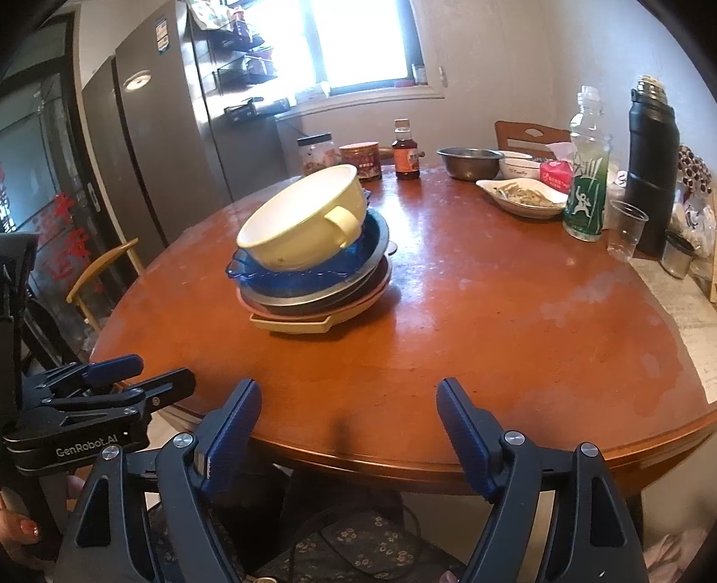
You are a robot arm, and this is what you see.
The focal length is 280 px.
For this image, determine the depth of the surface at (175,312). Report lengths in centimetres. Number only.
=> 31.5
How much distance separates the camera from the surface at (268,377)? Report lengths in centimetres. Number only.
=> 21.2
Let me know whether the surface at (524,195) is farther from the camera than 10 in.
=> Yes
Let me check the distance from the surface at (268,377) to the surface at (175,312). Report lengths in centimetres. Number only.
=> 20.5
